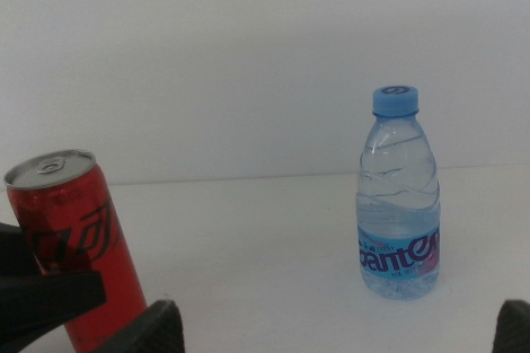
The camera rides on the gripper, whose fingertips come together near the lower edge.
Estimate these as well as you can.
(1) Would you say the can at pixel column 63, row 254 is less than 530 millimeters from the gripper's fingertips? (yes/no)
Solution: yes
